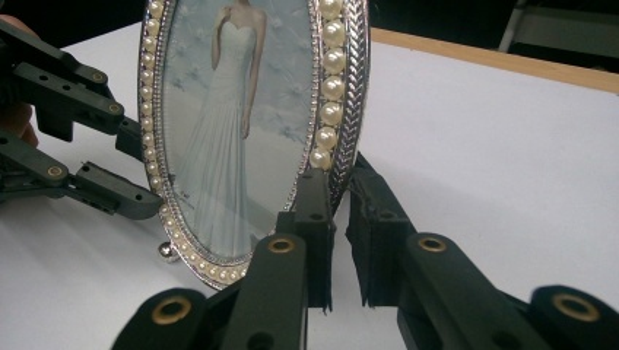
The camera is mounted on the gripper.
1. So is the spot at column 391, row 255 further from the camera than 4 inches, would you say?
no
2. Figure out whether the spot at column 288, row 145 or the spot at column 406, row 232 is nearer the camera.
the spot at column 406, row 232
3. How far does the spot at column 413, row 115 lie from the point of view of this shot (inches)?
11.1 inches
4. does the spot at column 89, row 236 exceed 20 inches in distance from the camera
no
